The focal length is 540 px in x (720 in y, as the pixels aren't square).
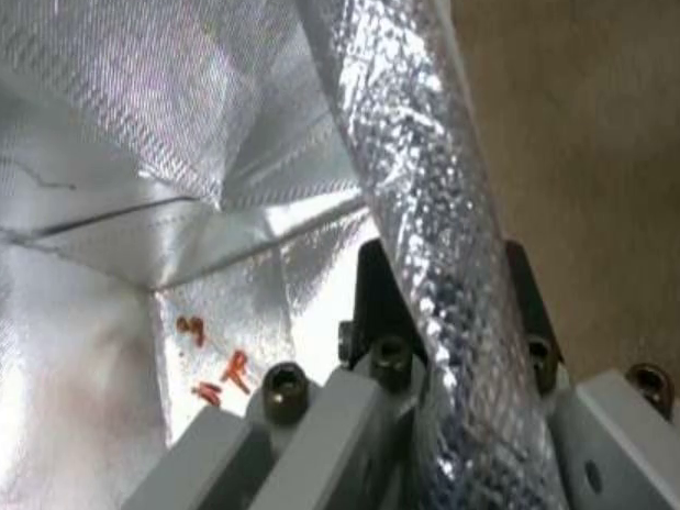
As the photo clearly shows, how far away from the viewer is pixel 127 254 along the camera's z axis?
288 millimetres

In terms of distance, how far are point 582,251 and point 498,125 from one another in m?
0.235

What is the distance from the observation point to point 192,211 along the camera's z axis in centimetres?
26.1

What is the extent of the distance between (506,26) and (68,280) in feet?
3.025

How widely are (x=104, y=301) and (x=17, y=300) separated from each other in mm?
45

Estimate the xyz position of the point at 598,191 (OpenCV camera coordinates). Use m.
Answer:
(0.406, -0.074, 0.805)

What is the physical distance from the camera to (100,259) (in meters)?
0.289

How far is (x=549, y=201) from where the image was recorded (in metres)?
0.820

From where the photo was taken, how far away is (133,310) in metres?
0.316

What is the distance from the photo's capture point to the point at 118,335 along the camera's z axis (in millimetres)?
307

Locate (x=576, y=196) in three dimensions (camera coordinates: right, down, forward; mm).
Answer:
(373, -69, 812)

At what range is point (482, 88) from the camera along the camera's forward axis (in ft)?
3.136

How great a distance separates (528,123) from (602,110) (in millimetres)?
124

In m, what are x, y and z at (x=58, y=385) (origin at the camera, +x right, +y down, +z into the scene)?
(-0.138, 0.048, 0.279)

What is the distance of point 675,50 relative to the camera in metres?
0.874

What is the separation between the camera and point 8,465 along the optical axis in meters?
0.255
